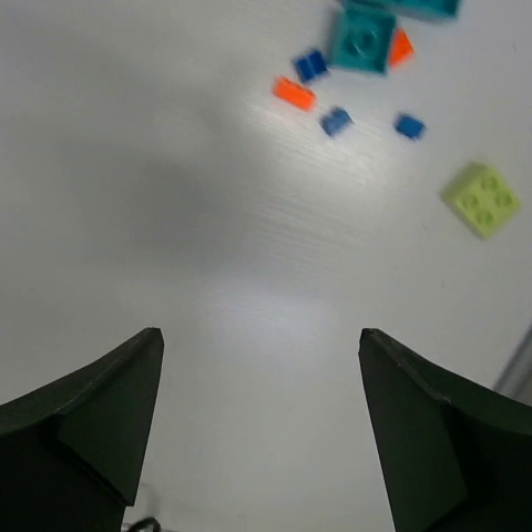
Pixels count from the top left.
After a pan to centre the small blue brick located at x=408, y=124 that stops halfway, on which side of centre does the small blue brick located at x=408, y=124 remain, left or right?
Options: left | right
right
Looking from the camera, where would a wedge on the orange brick located at x=287, y=89 stop it from drifting sideways into the small blue brick located at x=408, y=124, left or right?
Options: left | right
right
To bring the orange brick located at x=287, y=89 toward the orange lego located at x=403, y=50, should the gripper drag it leftward in the image?
Options: no | yes
no
Going from the bottom of the image toward the top, which do you get to later: the orange lego located at x=403, y=50 or the yellow-green lego located at x=479, y=196?
Options: the yellow-green lego | the orange lego
the orange lego
